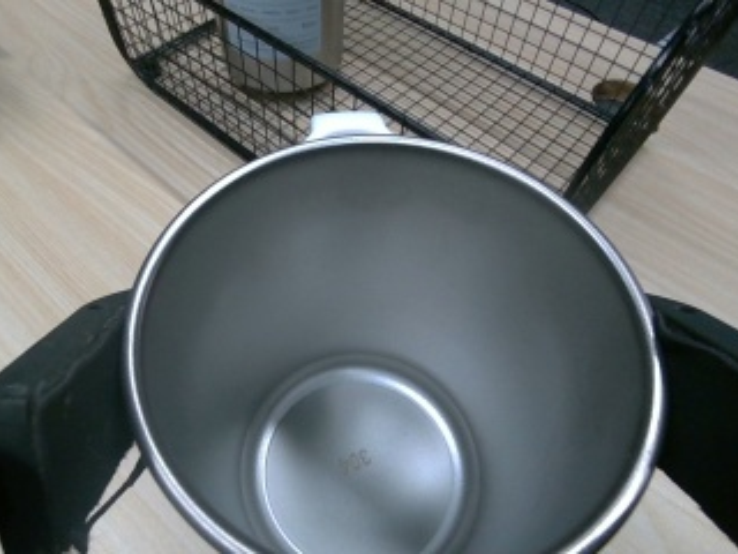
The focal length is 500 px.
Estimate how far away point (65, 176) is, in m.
0.32
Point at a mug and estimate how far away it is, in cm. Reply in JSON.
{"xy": [388, 347], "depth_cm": 12.7}
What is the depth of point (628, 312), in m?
0.08
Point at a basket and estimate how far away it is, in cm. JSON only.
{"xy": [490, 98], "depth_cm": 37.0}
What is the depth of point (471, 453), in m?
0.11
